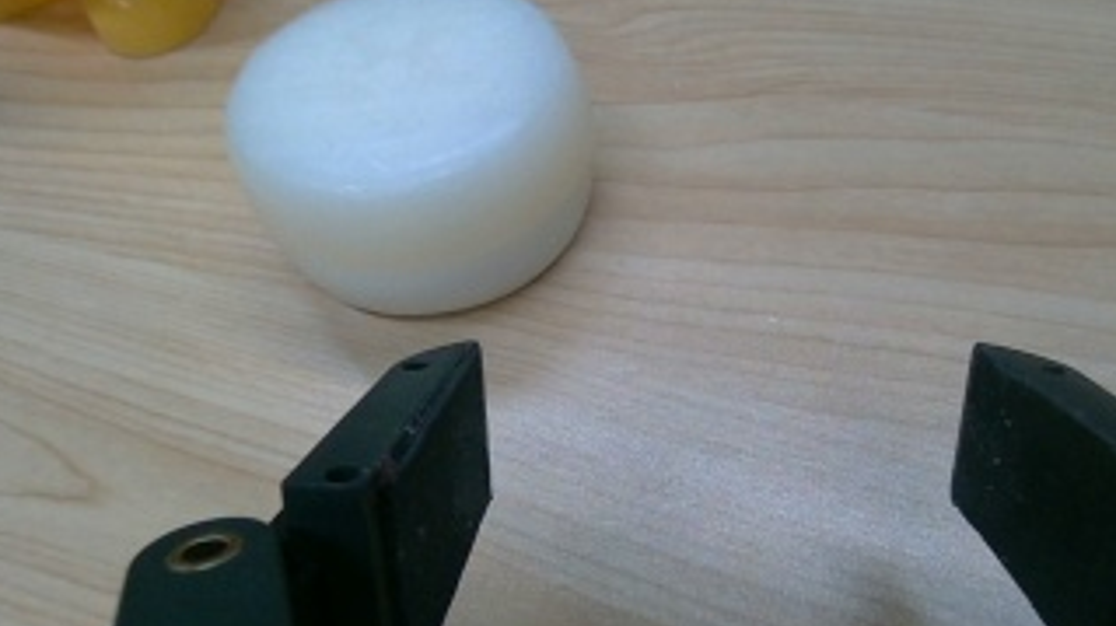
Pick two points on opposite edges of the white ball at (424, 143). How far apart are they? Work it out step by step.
Physical size ≈ 6.0 cm
Edges: (268, 222), (574, 69)
Size in pixels = sqrt((574 - 268)^2 + (222 - 69)^2) = 342 px
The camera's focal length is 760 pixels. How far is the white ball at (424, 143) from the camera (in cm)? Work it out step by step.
Distance = focal length * physical size / size in pixels = 760 * 6.0 / 342 = 13.3 cm
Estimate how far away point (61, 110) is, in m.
0.192
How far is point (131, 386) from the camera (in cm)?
14.5
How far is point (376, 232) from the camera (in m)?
0.126
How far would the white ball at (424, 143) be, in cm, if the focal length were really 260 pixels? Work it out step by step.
Distance = focal length * physical size / size in pixels = 260 * 6.0 / 342 = 4.6 cm
